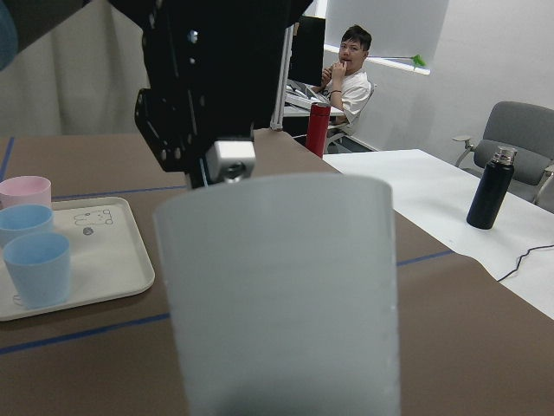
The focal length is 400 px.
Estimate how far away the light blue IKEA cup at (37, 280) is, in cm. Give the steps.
True size: about 10.0 cm
Opposite edges: (36, 233), (38, 307)
Apparent size = sqrt((38 - 36)^2 + (307 - 233)^2) = 74 px
Distance = focal length * true size / apparent size = 400 * 10.0 / 74 = 54.1 cm
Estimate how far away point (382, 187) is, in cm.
16.1
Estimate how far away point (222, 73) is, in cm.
16.4
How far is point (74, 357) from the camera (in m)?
0.47
